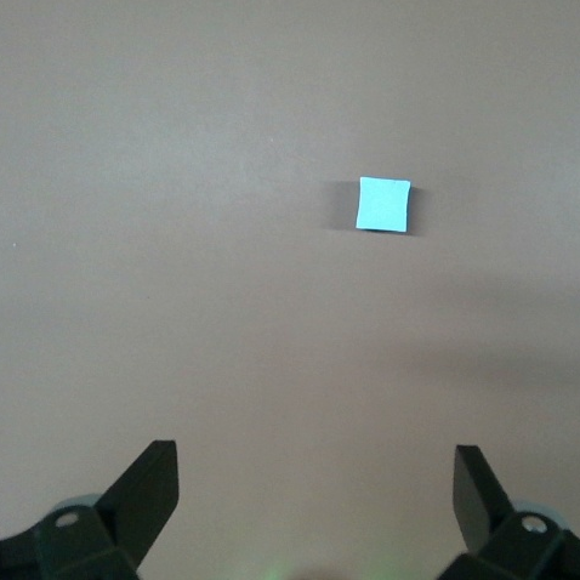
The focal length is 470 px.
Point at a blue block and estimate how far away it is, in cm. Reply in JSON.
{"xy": [384, 198], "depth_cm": 54.9}
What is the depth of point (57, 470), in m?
0.689
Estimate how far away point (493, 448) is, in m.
0.652
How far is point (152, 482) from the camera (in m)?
0.131
